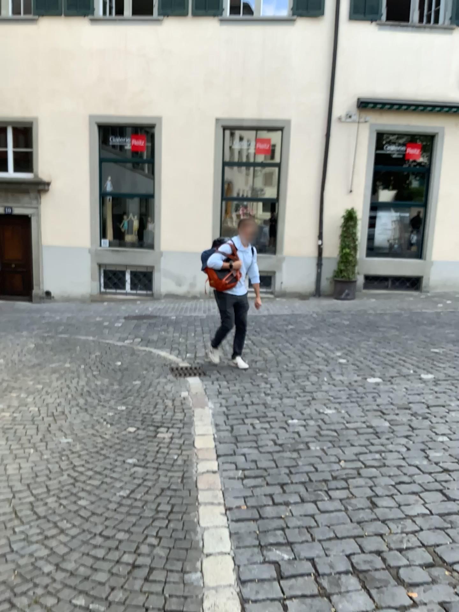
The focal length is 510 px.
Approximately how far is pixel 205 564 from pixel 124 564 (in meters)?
0.36

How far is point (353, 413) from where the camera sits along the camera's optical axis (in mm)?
4234

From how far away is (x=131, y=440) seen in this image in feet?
12.2

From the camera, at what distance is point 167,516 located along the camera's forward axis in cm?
268

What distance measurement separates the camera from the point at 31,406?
14.2 feet

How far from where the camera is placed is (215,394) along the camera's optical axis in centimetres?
485

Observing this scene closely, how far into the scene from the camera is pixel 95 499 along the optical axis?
284cm

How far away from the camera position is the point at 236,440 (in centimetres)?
375

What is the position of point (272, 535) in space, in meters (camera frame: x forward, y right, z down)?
(2.48, 0.20, 1.12)

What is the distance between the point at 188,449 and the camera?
11.7 feet

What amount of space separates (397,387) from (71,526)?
3357mm

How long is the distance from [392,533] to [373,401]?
2099mm

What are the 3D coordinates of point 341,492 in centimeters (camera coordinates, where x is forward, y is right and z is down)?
(290, 63, 106)

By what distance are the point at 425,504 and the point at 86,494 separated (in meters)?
1.87

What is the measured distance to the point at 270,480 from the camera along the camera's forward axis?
10.1 feet

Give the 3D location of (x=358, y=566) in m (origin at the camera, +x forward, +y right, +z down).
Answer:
(2.23, 0.56, 1.14)
